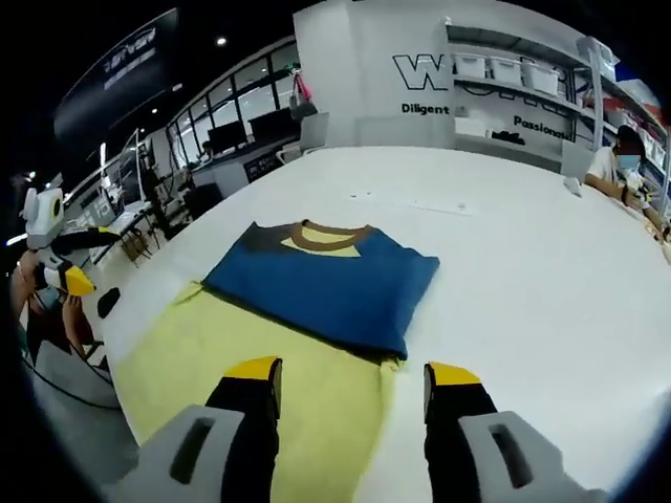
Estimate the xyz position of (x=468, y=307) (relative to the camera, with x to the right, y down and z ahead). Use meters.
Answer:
(0.129, 0.049, 0.211)

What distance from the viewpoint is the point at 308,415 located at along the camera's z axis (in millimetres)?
150

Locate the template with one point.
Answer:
(241,356)

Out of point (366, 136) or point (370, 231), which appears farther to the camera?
point (366, 136)

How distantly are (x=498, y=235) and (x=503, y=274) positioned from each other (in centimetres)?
9.6

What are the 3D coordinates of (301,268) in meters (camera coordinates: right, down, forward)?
(-0.063, 0.008, 0.295)

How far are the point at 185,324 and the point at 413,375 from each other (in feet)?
0.969

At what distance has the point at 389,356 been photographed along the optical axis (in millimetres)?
179

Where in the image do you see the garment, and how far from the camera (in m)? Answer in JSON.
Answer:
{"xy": [325, 278], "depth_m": 0.274}

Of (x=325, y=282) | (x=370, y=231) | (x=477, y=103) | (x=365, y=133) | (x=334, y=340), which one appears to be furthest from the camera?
(x=477, y=103)

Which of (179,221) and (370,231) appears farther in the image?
(179,221)

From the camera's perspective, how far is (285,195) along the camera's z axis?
54.7 centimetres

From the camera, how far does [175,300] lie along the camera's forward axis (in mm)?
272

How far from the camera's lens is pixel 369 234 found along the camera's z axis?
1.089 ft

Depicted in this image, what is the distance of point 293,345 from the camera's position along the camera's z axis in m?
0.209

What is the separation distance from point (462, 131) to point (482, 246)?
1.779 meters

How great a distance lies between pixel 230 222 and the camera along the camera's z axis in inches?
18.85

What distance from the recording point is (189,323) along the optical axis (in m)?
0.242

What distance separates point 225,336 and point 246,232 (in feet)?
0.667
